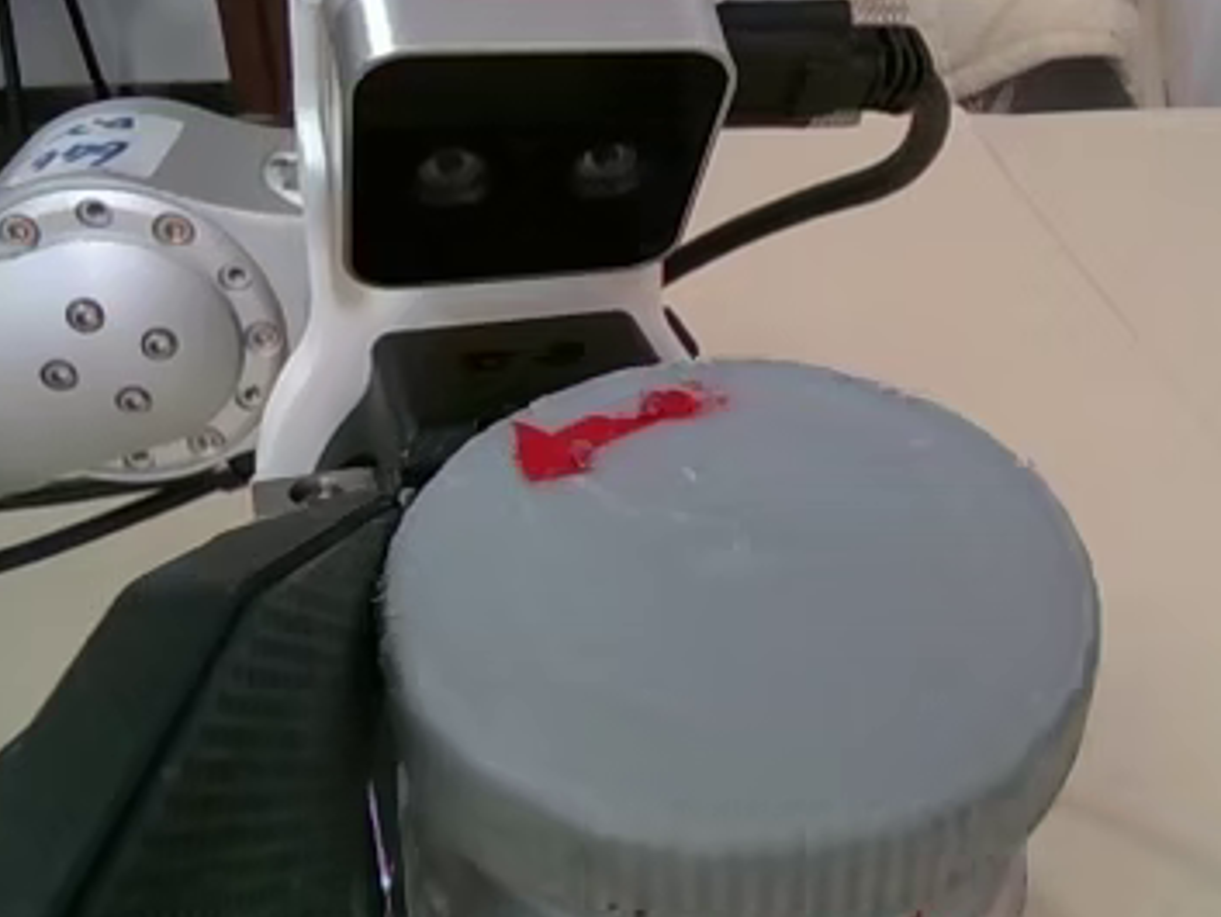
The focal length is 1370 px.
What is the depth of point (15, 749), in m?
0.064
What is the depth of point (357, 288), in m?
0.168
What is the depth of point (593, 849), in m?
0.075
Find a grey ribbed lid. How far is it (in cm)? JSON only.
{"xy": [741, 686], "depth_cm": 8.3}
